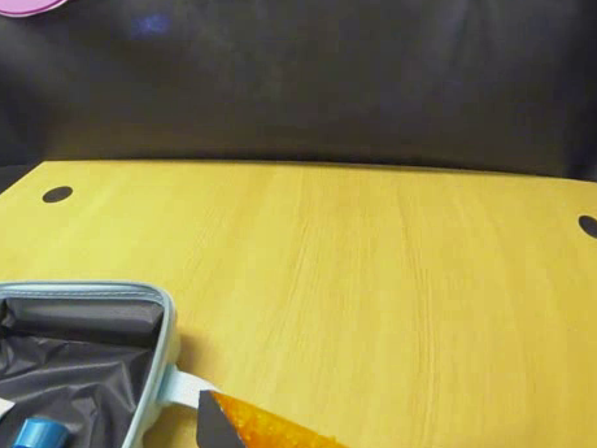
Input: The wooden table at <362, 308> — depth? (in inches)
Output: 16.4 in
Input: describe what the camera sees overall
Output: A light yellow wood-grain tabletop with a dark round hole near each side, backed by a black sheet. At lower left is an open case with a dark lining and pale blue-grey edging, with a small blue item inside. Something orange and textured pokes in at the bottom edge, and a bit of pink shows at the top left.
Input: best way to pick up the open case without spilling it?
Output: Keep it level, grip the rim gently
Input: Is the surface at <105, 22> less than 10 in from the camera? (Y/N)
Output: N
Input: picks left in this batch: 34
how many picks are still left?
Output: 34 picks
